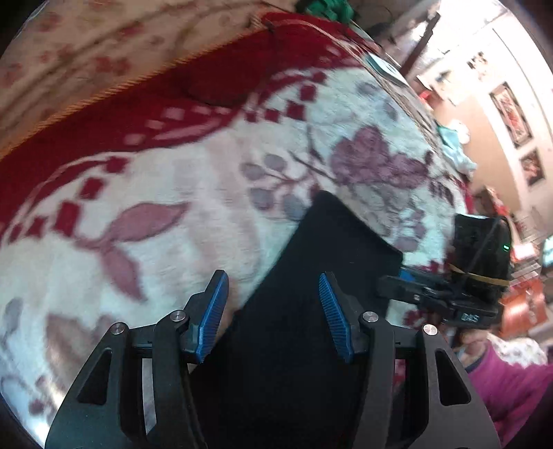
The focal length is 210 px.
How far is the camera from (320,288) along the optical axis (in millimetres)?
119

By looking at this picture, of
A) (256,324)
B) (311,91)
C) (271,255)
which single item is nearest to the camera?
(256,324)

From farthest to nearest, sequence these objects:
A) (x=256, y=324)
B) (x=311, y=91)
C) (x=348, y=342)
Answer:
(x=311, y=91) → (x=256, y=324) → (x=348, y=342)

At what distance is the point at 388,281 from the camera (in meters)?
0.16

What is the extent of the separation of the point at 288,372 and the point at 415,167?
0.28m

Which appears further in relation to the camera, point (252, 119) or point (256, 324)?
point (252, 119)

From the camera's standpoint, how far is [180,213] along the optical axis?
137 millimetres

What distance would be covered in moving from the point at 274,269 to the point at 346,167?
0.567ft

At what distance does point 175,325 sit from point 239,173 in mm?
139

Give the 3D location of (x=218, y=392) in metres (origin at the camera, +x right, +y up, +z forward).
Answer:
(-0.032, -0.095, 0.092)

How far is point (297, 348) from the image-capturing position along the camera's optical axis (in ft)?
0.39

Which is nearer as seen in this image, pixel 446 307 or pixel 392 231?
pixel 446 307

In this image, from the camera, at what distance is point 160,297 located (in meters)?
0.11

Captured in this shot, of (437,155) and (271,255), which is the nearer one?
(271,255)

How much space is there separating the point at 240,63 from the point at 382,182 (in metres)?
0.24

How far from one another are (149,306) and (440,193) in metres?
0.34

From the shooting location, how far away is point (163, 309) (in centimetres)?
10.4

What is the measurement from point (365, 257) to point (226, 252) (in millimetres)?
116

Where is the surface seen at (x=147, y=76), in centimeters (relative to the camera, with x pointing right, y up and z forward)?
(-15.6, 18.5, 17.8)

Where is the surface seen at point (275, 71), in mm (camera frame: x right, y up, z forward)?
(2, 206, 229)

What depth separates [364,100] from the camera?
0.755 ft

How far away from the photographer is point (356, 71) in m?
0.23

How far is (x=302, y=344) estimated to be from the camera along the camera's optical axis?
0.12m
